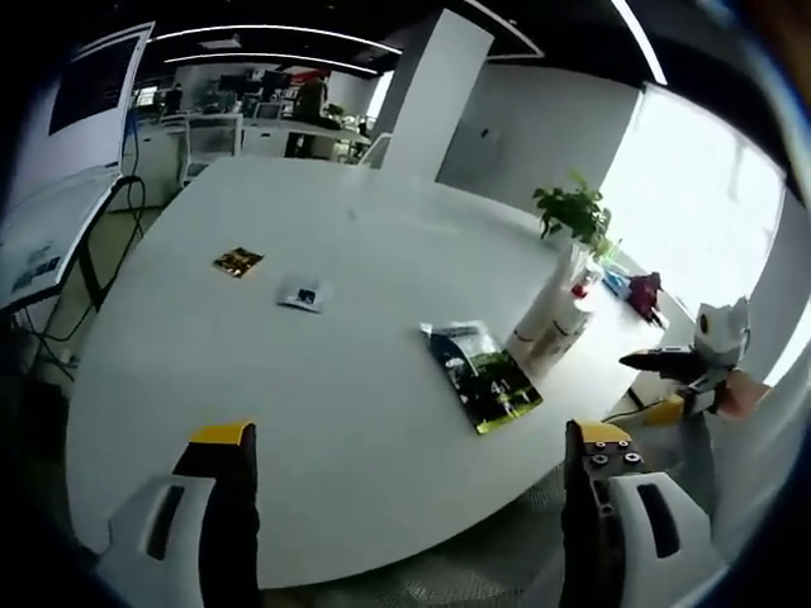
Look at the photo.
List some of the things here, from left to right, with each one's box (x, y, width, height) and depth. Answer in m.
- computer monitor: [253, 103, 28, 17], 2.696 m
- small white packet: [276, 275, 51, 38], 0.335 m
- white office chair: [357, 133, 35, 35], 1.869 m
- green potted plant: [533, 171, 78, 86], 0.870 m

